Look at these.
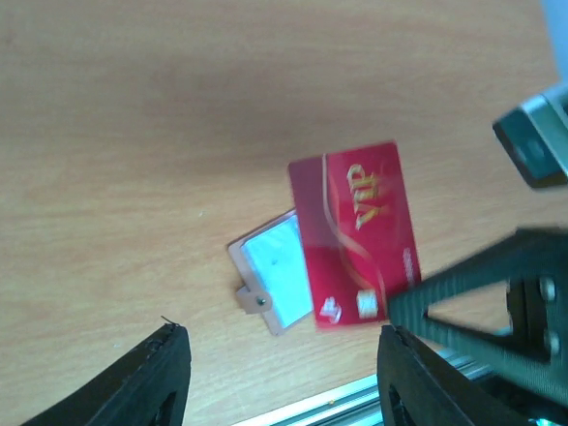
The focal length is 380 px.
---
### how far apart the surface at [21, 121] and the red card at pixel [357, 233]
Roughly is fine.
31 cm

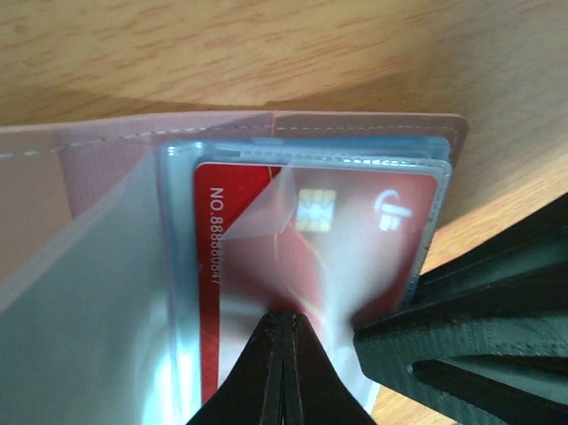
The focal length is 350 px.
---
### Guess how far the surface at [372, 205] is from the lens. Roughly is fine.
8 cm

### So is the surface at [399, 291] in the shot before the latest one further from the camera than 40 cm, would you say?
No

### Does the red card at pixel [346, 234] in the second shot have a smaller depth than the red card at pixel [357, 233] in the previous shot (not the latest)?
Yes

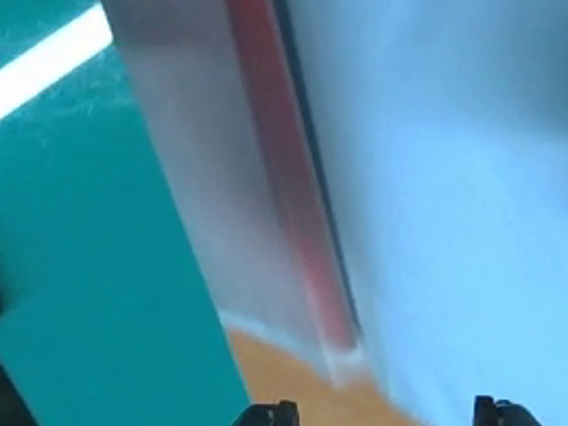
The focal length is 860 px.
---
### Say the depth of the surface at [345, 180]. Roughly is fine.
14 cm

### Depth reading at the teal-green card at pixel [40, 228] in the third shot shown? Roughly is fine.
12 cm

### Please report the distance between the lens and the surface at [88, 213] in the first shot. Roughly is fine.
33 cm

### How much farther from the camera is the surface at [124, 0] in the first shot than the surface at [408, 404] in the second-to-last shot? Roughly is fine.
19 cm

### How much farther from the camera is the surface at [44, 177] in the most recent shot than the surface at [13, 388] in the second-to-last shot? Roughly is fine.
5 cm

